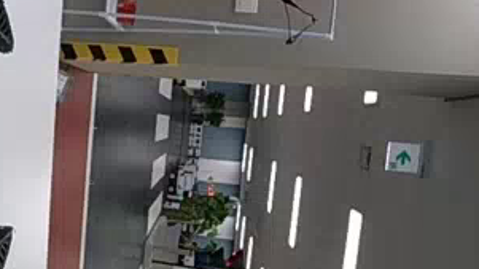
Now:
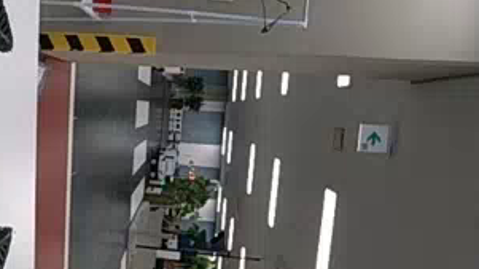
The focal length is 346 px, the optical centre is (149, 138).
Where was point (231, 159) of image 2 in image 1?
[251, 177]
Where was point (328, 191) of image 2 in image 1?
[353, 212]
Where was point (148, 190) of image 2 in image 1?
[166, 204]
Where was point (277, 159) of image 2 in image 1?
[299, 178]
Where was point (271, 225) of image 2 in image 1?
[292, 245]
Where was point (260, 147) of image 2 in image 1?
[281, 165]
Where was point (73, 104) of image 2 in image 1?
[94, 114]
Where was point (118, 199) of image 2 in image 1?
[135, 213]
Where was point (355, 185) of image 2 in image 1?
[383, 206]
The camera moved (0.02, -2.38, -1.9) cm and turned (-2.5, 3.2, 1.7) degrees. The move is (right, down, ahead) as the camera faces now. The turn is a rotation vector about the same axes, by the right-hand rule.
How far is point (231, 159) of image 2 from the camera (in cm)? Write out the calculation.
Same point in image 1: (251, 177)
Lens distortion: small
With the camera's turn undone = (251, 177) rotated by (2.5, -3.2, -1.7) degrees = (231, 159)
Disparity in x = 231 - 231 = 0 px, too small to triangulate
Depth by eye ~ 1032.0 cm
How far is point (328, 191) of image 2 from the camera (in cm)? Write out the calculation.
Same point in image 1: (353, 212)
Lens distortion: small
With the camera's turn undone = (353, 212) rotated by (2.5, -3.2, -1.7) degrees = (328, 189)
Disparity in y = 189 - 191 = -2 px, too small to triangulate
Depth by eye ~ 383.3 cm
